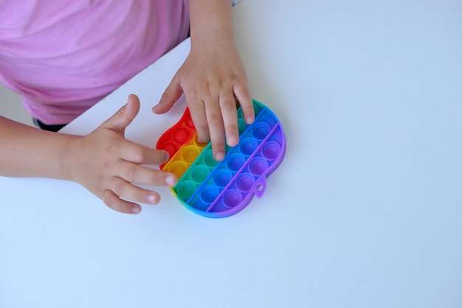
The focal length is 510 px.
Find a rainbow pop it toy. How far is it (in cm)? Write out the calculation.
Location: (229, 172)
Endpoints: (173, 187), (285, 141)
Size in the image = √((285 − 173)² + (187 − 141)²) = 121 px
True size ≈ 12.0 cm
Distance = focal length × true size / size in the image = 510 × 12.0 / 121 = 50.6 cm
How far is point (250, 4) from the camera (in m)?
0.589
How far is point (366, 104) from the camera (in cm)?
50.8
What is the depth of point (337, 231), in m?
0.464
